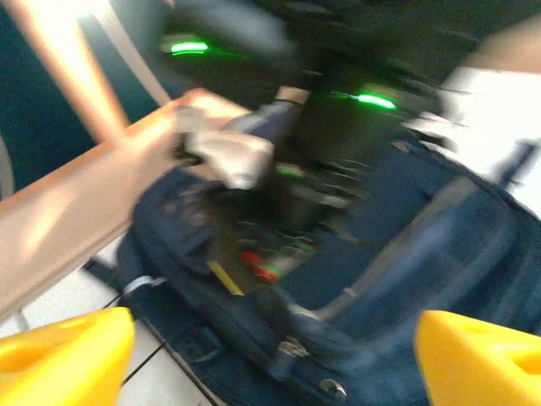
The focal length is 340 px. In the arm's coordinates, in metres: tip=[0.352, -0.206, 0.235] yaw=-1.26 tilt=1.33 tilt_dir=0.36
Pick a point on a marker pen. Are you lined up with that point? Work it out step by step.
Marker pen: pixel (260, 266)
Spot straight below the gripper: below the image
Gap right in the image: about -0.020 m
Gap up in the image: about 0.074 m
Image right, in the arm's axes = (cos(yaw), sin(yaw)) = (cos(-1.26), sin(-1.26)) = (0.306, -0.952)
Image up, in the arm's axes = (-sin(yaw), cos(yaw)) = (0.952, 0.306)
Move = gap right * image right + gap up * image up = -0.020 * (0.306, -0.952) + 0.074 * (0.952, 0.306) = (0.064, 0.042) m
Target = tip + move = (0.352, -0.206) + (0.064, 0.042) = (0.416, -0.164) m
Distance to move = sqrt(0.064^2 + 0.042^2) = 0.077 m
Lined up (within 0.02 m)? 0.077 >= 0.02, so no
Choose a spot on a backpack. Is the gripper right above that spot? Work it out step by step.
Backpack: pixel (406, 255)
Spot straight below the gripper: below the image
Gap right in the image: about 0.081 m
Gap up in the image: about 0.126 m
Image right, in the arm's axes = (cos(yaw), sin(yaw)) = (cos(-1.26), sin(-1.26)) = (0.306, -0.952)
Image up, in the arm's axes = (-sin(yaw), cos(yaw)) = (0.952, 0.306)
Move = gap right * image right + gap up * image up = 0.081 * (0.306, -0.952) + 0.126 * (0.952, 0.306) = (0.145, -0.039) m
Target = tip + move = (0.352, -0.206) + (0.145, -0.039) = (0.497, -0.245) m
Distance to move = sqrt(0.145^2 + (-0.039)^2) = 0.150 m
Lined up (within 0.02 m)? 0.150 >= 0.02, so no
